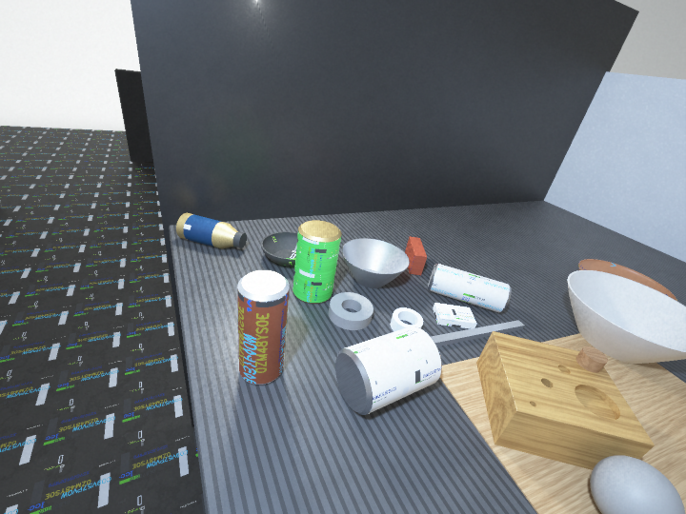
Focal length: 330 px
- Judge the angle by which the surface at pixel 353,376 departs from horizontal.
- About 90°
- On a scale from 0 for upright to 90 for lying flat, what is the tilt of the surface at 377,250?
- About 31°
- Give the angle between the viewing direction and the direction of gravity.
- About 60°
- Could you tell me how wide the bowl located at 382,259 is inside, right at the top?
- About 12.1 cm
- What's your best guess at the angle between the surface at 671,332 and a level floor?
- About 56°
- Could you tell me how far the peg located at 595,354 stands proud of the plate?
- About 1.7 cm
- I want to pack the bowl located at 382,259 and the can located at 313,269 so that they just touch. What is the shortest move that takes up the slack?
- About 2.6 cm
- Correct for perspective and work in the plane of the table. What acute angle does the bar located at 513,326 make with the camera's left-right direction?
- About 21°
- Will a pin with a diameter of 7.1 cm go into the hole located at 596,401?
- Nope
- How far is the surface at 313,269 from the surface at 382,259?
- About 19.0 cm
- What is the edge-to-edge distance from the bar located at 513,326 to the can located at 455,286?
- About 2.2 cm
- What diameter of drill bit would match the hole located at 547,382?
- About 1.3 cm
